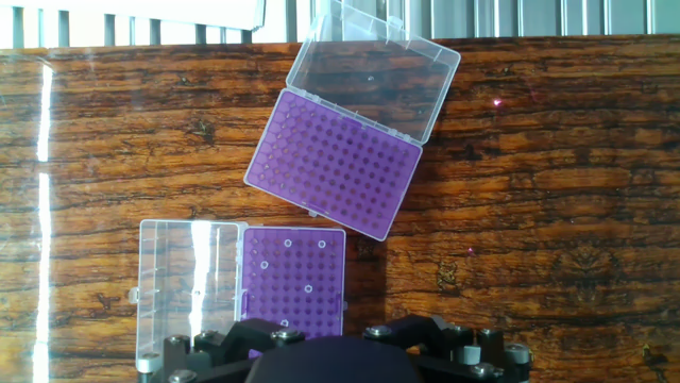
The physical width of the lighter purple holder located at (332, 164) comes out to eight centimetres.
